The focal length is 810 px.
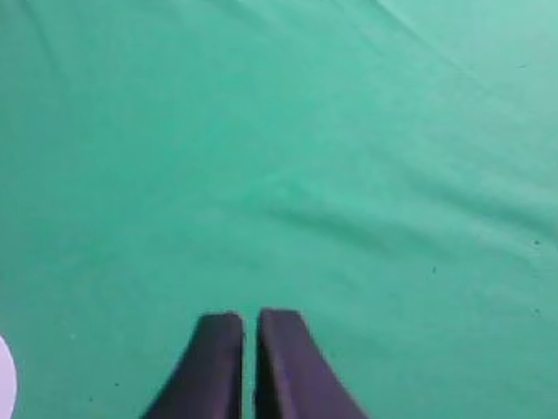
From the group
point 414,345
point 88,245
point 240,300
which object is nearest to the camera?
point 414,345

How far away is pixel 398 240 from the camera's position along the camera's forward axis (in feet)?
1.394

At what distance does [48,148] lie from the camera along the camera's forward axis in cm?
50.2

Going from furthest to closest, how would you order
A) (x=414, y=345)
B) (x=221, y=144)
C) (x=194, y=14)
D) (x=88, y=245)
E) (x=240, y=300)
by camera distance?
(x=194, y=14)
(x=221, y=144)
(x=88, y=245)
(x=240, y=300)
(x=414, y=345)

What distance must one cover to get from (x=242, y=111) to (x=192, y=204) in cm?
8.3

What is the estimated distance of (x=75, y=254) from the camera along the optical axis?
0.439 metres

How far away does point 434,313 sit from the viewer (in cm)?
39.3

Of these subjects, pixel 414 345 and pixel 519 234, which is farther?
pixel 519 234

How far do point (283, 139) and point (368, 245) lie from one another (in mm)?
97

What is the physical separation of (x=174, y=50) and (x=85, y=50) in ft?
0.219

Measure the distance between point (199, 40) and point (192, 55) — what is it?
1.8 centimetres

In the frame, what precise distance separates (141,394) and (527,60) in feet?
1.031

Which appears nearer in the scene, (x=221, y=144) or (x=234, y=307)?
(x=234, y=307)

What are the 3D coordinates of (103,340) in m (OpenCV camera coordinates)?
(-0.086, 0.064, 0.399)

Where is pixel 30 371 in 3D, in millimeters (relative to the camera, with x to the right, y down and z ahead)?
(-118, 77, 390)

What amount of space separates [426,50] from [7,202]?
0.923ft

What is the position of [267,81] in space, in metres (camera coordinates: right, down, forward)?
(-0.008, -0.083, 0.527)

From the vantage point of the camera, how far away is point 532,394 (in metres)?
0.361

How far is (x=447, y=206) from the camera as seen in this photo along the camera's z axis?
438 mm

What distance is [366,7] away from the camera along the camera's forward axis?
22.66 inches

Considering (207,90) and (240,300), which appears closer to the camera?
(240,300)

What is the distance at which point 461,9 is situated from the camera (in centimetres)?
56.3

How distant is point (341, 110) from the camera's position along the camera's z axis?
50.0 centimetres
